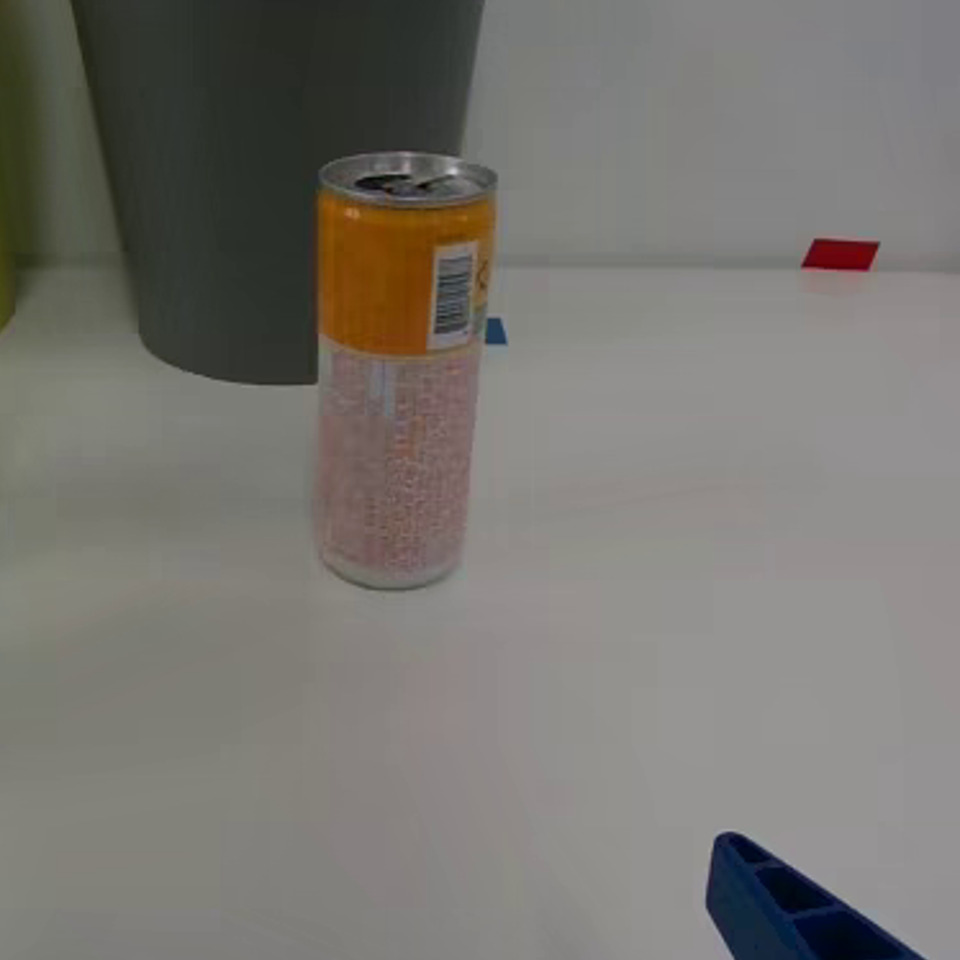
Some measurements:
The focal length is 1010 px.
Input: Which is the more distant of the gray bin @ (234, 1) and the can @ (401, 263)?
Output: The gray bin.
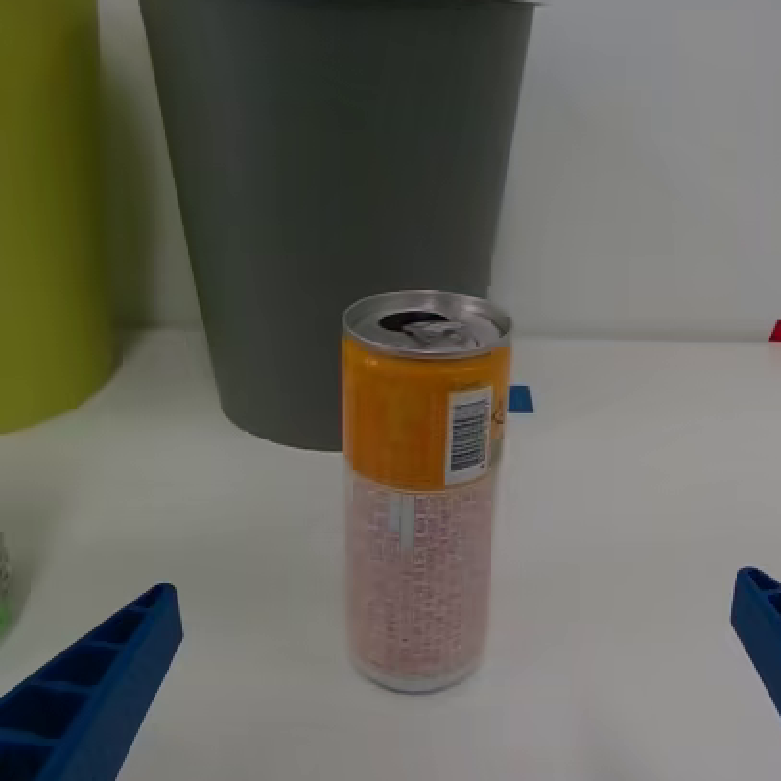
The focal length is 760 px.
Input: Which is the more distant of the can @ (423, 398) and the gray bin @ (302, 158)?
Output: The gray bin.
